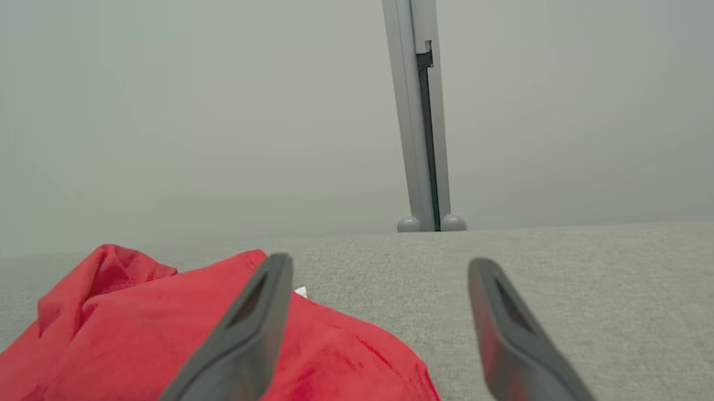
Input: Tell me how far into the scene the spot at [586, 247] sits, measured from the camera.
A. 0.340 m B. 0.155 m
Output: A. 0.340 m
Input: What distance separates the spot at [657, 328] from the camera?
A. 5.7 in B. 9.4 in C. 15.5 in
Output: B. 9.4 in
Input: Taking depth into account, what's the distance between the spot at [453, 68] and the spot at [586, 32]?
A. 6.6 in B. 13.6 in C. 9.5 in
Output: A. 6.6 in
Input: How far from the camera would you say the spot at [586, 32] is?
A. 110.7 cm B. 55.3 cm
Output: B. 55.3 cm
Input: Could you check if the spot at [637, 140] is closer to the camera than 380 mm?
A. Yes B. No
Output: B. No
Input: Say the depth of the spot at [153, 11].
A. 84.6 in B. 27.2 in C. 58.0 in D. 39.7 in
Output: B. 27.2 in
